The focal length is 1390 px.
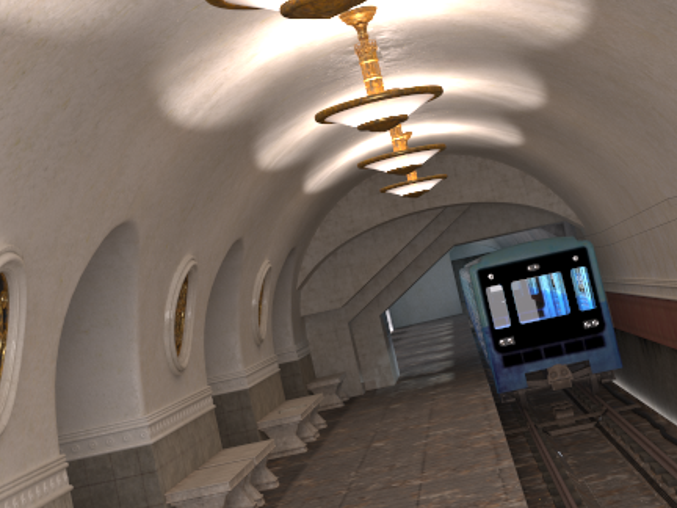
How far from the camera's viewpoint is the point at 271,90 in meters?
12.3

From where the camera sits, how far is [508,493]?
11.9 metres

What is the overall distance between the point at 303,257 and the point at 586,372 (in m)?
5.40

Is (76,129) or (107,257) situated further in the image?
(107,257)

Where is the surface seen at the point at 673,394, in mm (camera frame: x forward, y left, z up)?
(20638, -4853, -2020)

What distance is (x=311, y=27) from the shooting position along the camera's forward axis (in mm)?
10675

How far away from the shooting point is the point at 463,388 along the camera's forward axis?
915 inches

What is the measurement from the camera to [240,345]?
61.0 ft

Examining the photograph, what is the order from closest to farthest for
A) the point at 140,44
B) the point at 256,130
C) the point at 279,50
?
the point at 140,44, the point at 279,50, the point at 256,130

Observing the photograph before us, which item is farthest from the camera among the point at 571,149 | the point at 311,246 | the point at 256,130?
the point at 311,246

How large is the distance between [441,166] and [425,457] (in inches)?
405

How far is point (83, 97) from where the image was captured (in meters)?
8.33

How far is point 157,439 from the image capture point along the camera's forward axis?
12.8 m

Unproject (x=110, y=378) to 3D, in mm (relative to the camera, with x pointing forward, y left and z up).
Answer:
(12618, 2068, -1124)

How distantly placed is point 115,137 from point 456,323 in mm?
42827

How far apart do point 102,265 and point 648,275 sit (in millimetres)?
9680

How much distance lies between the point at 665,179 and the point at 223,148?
4.75 m

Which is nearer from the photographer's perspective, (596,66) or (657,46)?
(657,46)

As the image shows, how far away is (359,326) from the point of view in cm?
2749

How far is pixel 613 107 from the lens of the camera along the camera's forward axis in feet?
44.2

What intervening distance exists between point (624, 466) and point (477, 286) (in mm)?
5679

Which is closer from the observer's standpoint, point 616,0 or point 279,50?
point 616,0

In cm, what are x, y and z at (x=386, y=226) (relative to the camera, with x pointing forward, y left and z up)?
(2590, -88, 52)
